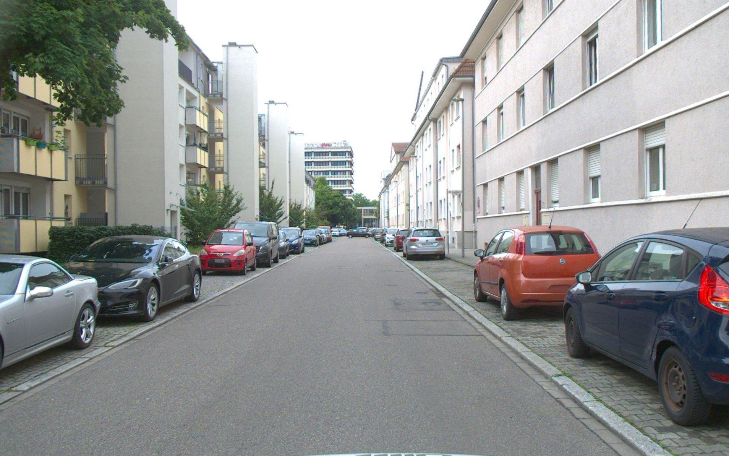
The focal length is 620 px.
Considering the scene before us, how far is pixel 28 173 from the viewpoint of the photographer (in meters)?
22.7

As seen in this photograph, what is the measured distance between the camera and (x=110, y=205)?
28.0m

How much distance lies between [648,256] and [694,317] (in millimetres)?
1125

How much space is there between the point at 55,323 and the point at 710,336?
23.7 feet

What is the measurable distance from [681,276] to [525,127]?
18.5m

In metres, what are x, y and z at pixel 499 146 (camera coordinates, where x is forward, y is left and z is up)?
(27.19, -5.98, 3.41)

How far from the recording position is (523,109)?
24.1 metres

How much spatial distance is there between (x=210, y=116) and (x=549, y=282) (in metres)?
50.0

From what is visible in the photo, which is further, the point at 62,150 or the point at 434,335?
the point at 62,150

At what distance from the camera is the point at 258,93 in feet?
178

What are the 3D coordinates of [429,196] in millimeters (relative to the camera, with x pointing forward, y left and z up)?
(53892, -5700, 2597)

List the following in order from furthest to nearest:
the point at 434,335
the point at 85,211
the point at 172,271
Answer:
the point at 85,211 → the point at 172,271 → the point at 434,335

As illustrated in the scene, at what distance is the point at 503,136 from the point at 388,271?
9.39 meters

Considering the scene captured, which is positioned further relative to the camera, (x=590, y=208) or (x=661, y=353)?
(x=590, y=208)

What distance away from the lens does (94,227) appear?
26.5 m

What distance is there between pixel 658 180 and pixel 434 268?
33.5 ft

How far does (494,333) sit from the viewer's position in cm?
912

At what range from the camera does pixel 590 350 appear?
7.05 metres

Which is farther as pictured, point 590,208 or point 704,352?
point 590,208

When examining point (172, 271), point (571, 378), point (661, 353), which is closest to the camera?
point (661, 353)

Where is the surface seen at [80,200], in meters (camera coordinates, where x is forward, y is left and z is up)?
(28.51, 13.07, 1.23)

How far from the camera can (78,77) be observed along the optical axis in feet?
42.3

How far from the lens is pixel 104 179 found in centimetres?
2812
